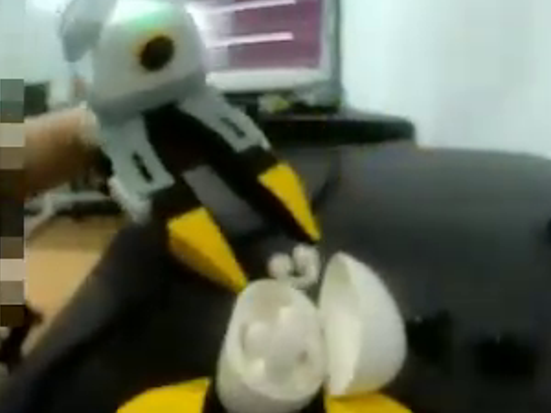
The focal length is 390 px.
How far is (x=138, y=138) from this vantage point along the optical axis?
22.0 centimetres

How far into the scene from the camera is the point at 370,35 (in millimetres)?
1711

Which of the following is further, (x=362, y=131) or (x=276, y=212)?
(x=362, y=131)

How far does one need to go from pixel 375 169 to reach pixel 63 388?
441 mm

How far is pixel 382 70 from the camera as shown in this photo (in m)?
1.61

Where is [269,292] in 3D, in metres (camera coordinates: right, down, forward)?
(-0.002, 0.028, 0.123)

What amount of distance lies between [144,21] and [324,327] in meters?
0.18

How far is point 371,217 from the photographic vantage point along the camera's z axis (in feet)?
1.01

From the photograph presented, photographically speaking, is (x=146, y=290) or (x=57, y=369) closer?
(x=57, y=369)

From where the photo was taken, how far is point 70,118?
0.28 metres

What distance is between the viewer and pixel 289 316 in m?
0.11

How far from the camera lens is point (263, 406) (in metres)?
0.09

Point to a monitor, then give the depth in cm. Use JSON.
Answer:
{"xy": [269, 21], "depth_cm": 72.9}

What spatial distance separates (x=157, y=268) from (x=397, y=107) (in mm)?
1461

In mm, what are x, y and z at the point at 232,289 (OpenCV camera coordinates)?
(-21, 41, 189)

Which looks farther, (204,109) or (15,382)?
(204,109)

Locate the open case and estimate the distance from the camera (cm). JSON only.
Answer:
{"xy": [298, 342], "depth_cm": 9.9}

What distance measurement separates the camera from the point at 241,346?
100 mm

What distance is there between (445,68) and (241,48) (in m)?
0.68
